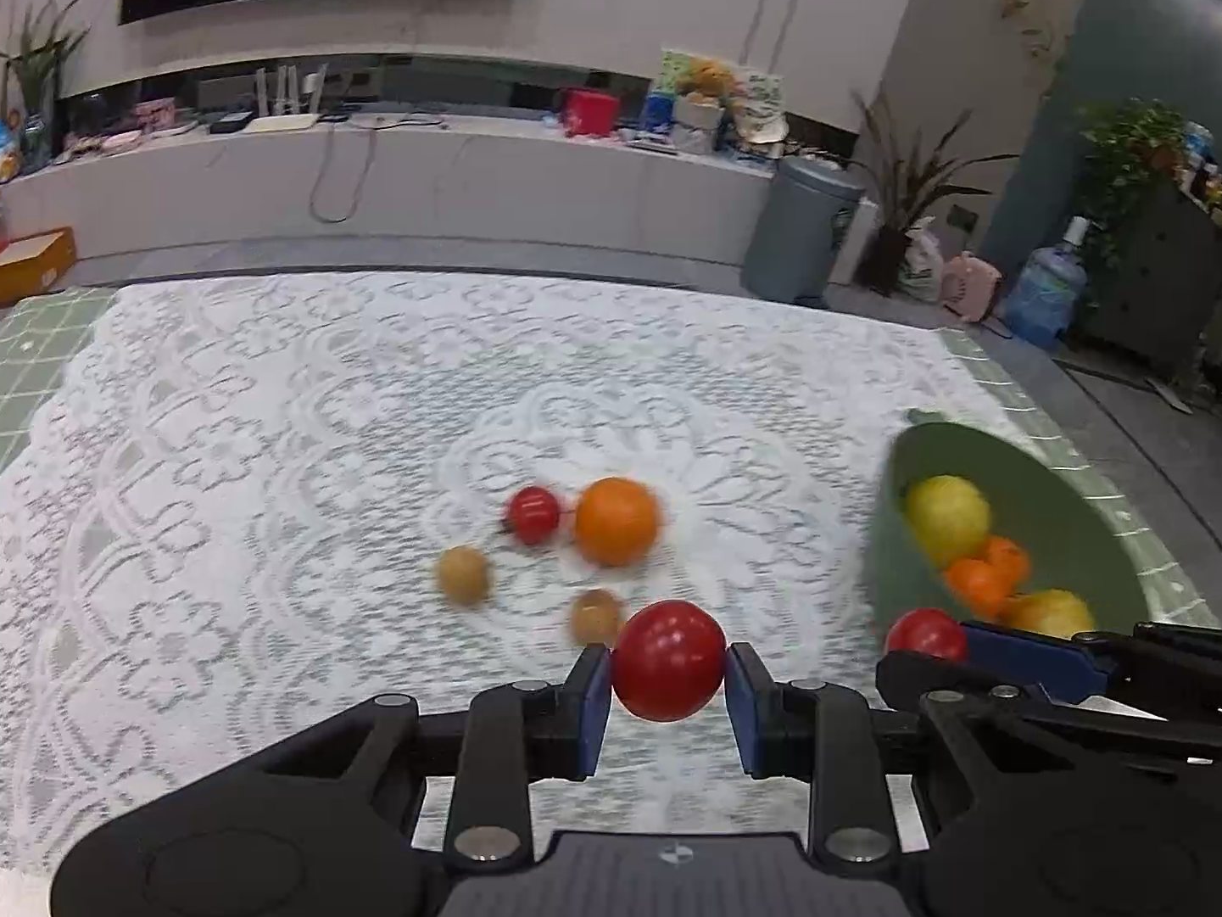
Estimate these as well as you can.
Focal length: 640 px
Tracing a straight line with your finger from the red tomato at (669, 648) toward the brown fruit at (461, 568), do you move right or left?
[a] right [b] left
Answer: b
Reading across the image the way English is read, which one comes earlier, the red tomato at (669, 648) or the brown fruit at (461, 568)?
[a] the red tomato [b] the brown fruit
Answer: b
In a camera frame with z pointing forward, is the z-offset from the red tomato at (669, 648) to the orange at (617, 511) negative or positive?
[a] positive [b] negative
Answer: a
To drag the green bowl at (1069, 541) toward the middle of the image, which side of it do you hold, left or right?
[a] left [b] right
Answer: a
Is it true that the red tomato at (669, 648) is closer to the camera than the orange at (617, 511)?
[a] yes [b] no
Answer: a
